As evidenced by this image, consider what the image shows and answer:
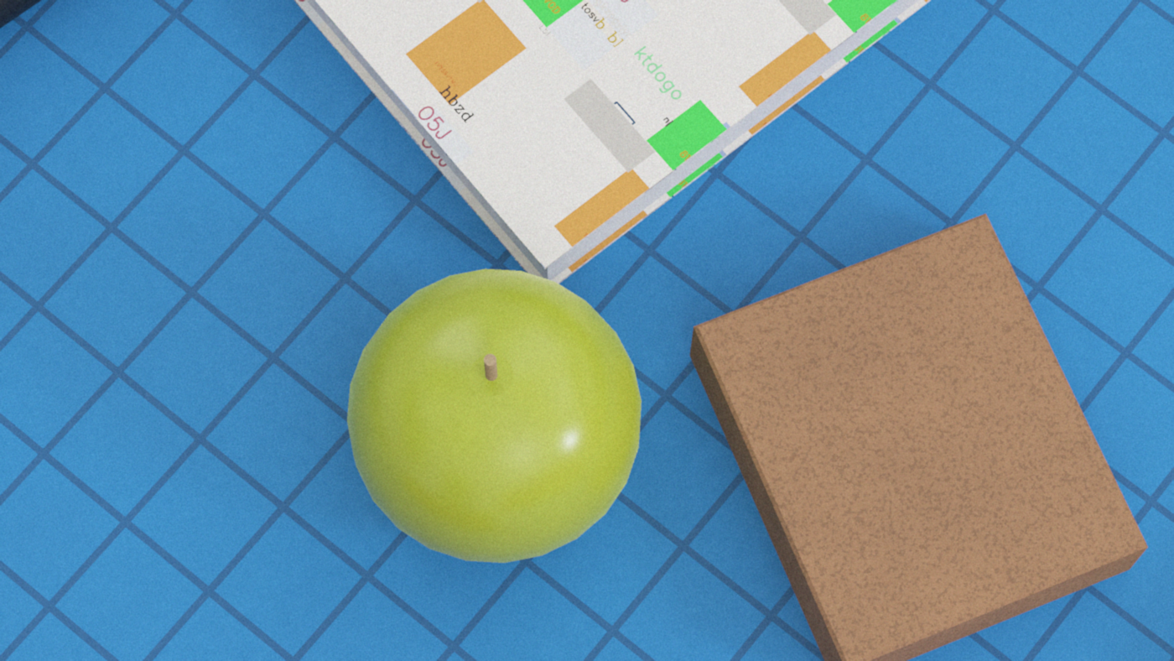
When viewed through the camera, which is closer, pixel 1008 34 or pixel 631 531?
pixel 631 531

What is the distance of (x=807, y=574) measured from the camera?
584mm

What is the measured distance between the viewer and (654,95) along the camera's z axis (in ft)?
2.046

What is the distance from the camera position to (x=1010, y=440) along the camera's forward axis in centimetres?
59.4

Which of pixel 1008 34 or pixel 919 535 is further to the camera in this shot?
pixel 1008 34

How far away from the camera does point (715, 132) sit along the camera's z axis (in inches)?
24.45

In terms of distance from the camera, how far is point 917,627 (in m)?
0.581

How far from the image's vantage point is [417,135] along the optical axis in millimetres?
638

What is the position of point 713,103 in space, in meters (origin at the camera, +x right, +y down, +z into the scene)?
(0.029, -0.051, 0.623)

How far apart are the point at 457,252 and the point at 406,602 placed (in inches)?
3.25

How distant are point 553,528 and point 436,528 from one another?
0.079 feet

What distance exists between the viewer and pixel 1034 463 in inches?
23.31

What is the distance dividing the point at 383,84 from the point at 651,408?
98 millimetres

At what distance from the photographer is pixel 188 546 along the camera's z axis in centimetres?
60.8

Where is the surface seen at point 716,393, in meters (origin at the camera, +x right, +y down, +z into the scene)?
(0.029, 0.014, 0.606)

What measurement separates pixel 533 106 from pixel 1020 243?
11.6cm

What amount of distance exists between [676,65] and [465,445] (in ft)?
0.382

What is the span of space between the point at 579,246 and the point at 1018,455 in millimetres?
109

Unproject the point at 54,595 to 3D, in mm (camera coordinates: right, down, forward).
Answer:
(-117, 58, 604)

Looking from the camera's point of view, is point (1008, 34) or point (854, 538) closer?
point (854, 538)

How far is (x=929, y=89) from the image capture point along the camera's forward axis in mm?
644
